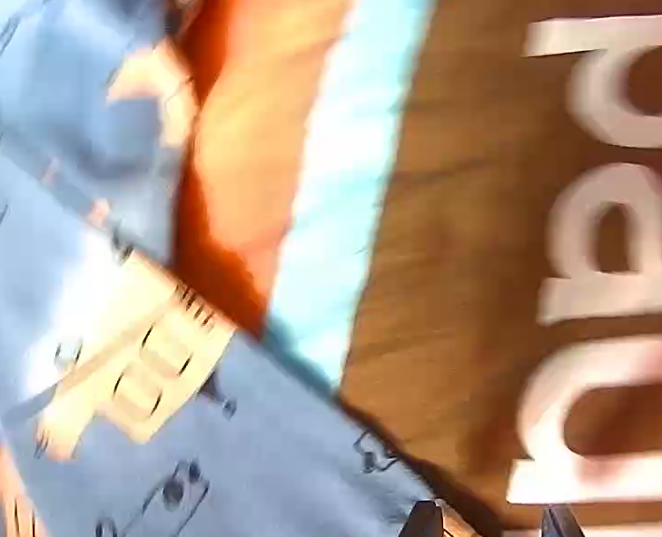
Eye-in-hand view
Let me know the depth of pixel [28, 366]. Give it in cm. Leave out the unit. 22.7
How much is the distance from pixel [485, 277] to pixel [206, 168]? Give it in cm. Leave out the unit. 9.8
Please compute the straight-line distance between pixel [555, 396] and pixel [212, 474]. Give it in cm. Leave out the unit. 10.6
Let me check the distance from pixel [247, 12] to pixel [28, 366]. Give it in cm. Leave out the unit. 14.3
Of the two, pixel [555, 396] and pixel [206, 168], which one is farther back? pixel [206, 168]
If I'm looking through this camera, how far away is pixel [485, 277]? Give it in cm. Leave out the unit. 19.1
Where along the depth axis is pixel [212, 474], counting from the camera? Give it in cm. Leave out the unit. 20.2
